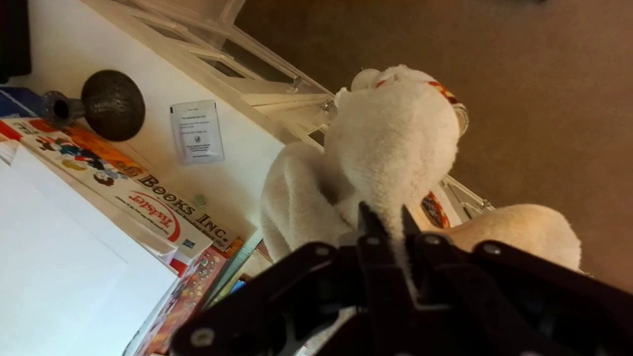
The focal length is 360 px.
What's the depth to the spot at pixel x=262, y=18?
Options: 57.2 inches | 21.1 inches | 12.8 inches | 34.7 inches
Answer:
57.2 inches
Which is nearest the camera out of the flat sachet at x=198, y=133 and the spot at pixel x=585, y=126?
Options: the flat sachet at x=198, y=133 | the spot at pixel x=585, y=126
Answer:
the flat sachet at x=198, y=133
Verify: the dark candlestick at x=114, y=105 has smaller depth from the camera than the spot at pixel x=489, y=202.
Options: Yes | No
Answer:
Yes
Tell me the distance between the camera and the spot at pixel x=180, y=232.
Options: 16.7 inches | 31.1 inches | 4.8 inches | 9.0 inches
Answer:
16.7 inches
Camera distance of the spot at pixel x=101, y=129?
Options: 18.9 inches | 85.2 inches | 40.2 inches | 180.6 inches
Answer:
18.9 inches
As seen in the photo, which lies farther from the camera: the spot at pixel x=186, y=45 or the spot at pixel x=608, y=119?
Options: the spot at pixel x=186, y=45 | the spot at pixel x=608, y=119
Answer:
the spot at pixel x=608, y=119
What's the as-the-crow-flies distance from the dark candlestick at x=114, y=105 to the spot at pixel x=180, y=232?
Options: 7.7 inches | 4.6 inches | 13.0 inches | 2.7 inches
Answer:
7.7 inches
